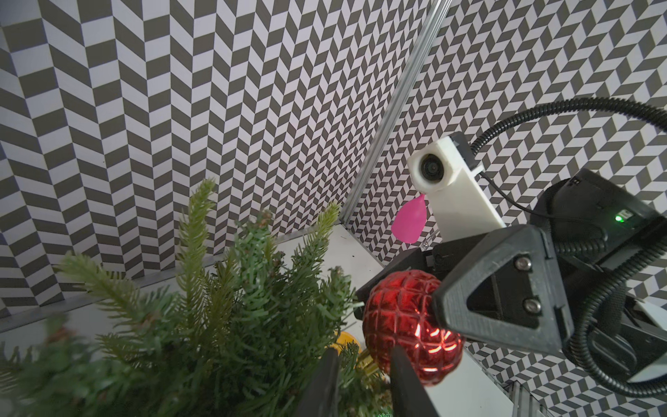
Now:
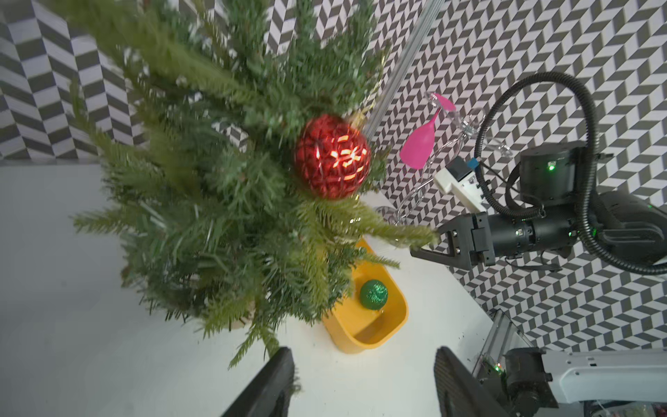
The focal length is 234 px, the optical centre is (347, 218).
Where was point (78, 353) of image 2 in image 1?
out of view
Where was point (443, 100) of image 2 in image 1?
hidden
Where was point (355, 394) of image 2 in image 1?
out of view
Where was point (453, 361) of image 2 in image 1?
on the gripper
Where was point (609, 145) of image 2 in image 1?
hidden
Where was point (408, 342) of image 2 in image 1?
out of view
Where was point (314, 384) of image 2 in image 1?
out of view
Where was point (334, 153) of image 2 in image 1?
moved
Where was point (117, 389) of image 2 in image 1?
out of view
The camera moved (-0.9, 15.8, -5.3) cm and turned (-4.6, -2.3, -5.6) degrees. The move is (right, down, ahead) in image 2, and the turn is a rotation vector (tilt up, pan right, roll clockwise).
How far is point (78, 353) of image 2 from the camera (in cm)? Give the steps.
Match in image 1: out of view, so can't triangulate
Depth ≈ 26.9 cm
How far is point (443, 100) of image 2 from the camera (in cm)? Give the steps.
Match in image 1: hidden, so can't triangulate
Depth ≈ 55.6 cm
